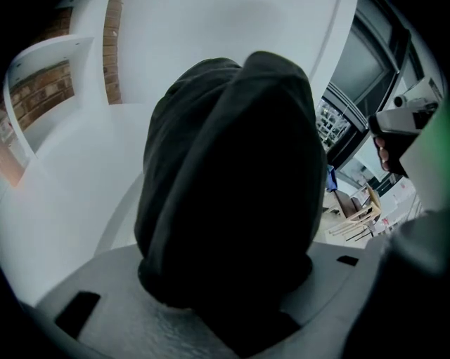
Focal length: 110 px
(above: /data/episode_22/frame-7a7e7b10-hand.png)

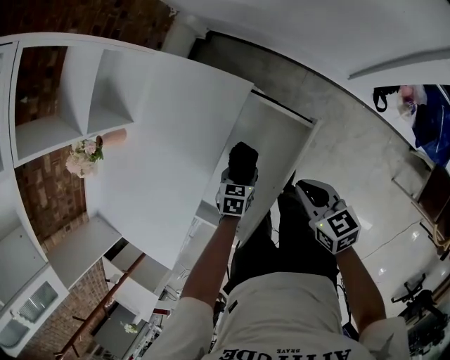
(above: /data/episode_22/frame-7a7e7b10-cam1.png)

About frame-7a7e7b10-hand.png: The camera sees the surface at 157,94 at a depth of 41.0 centimetres.
